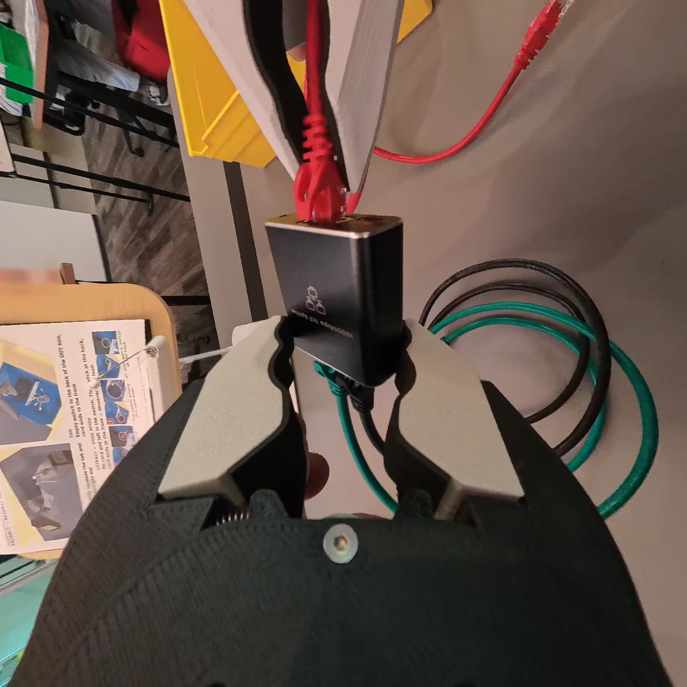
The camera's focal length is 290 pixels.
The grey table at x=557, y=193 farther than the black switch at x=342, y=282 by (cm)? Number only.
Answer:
11.9
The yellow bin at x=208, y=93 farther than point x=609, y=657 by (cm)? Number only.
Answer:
33.6
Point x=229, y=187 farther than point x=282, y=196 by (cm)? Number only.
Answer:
8.4
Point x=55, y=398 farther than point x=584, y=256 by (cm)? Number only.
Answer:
12.8
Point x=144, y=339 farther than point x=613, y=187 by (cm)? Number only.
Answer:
13.3
